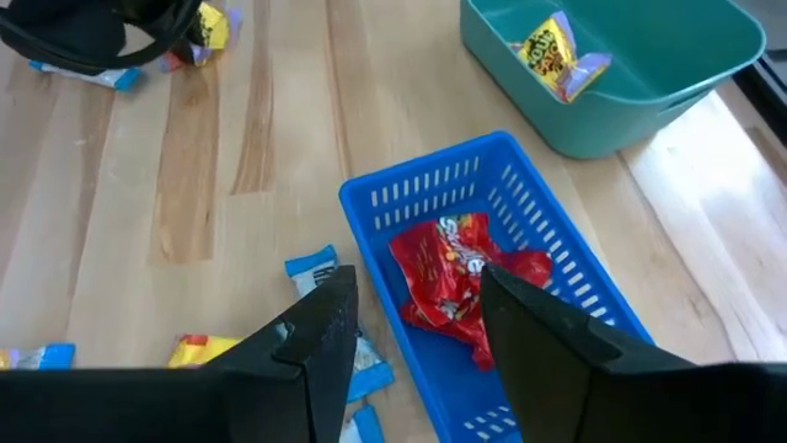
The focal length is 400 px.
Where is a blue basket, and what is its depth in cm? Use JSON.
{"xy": [476, 177], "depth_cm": 26.7}
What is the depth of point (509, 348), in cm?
8.8
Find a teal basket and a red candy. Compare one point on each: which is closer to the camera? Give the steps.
Teal basket: at (681, 43), depth: about 30.8 cm
Red candy: at (444, 251), depth: about 23.7 cm
Depths: 23.7 < 30.8
Answer: red candy
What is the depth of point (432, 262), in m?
0.237
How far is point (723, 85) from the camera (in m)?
0.349
